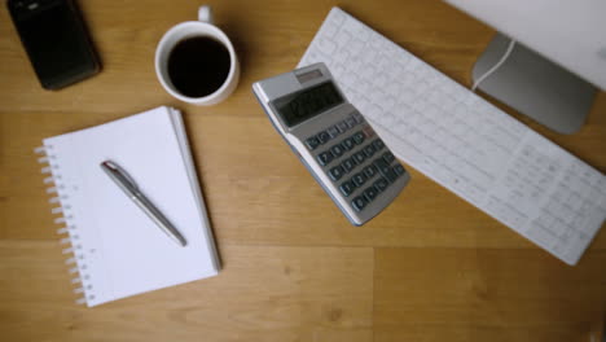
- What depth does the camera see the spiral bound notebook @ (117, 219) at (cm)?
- 55.8 centimeters
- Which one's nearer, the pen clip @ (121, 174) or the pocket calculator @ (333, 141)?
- The pocket calculator
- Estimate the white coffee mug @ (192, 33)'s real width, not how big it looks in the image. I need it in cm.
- 8.4 centimeters
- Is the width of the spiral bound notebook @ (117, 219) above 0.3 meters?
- No
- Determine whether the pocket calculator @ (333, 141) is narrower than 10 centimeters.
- Yes
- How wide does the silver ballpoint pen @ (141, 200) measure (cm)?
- 1.2 centimeters
